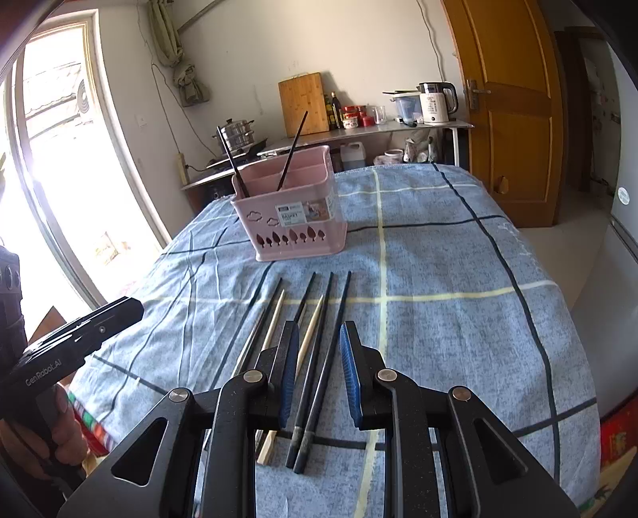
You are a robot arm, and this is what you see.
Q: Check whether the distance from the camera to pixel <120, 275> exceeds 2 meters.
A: Yep
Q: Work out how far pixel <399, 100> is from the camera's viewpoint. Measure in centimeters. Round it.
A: 113
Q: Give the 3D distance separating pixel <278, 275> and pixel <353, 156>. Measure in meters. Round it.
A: 1.39
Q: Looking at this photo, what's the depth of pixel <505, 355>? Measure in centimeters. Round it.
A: 16
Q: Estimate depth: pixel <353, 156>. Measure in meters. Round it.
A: 1.49
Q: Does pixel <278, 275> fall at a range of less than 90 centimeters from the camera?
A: Yep
